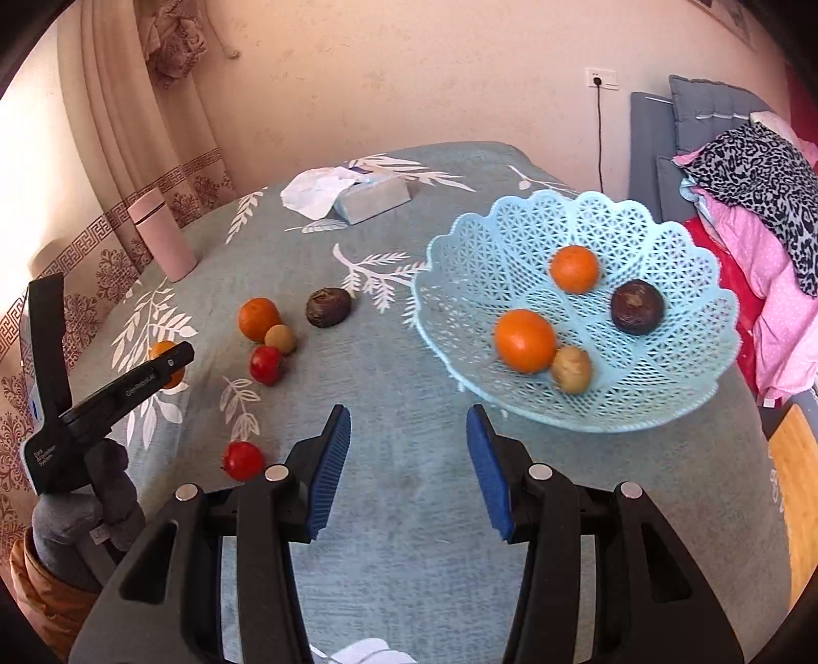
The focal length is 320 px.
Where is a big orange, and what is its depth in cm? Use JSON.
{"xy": [524, 335], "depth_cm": 17.2}
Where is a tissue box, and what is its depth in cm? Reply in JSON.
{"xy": [382, 192], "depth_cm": 37.0}
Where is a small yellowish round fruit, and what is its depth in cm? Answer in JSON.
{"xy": [279, 337], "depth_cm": 23.6}
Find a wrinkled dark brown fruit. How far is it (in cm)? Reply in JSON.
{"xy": [637, 305], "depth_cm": 16.6}
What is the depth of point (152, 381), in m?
0.144
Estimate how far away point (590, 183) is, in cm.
110.0
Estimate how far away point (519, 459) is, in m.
0.082
